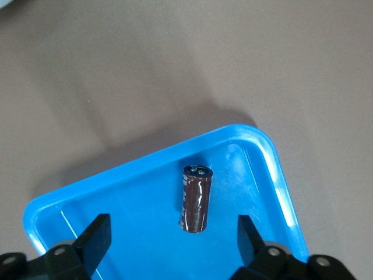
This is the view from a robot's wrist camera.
1. How far is it, along the gripper's heading, from the fingertips to the capacitor at x=196, y=198? Answer in inches. Round it. Spell it out.
two inches
2. The capacitor at x=196, y=198, left of the hand or right of it?
right
